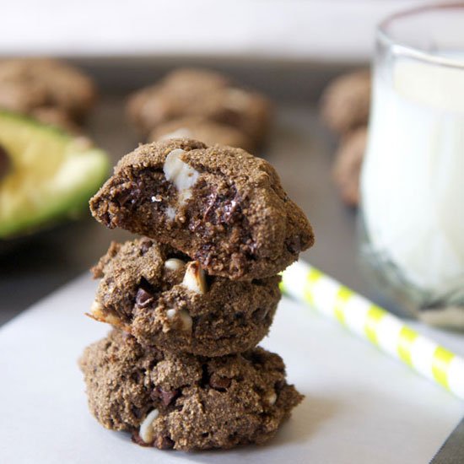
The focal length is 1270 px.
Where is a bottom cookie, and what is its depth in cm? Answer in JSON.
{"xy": [186, 394], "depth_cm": 28.7}
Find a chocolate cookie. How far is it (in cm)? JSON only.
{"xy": [207, 207], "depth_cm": 27.1}
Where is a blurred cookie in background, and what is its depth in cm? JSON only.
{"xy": [200, 103], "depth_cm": 50.1}
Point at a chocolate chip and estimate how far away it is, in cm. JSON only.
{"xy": [164, 395], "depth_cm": 28.8}
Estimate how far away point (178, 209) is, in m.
0.273
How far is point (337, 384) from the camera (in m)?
0.322
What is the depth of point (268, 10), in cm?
60.7
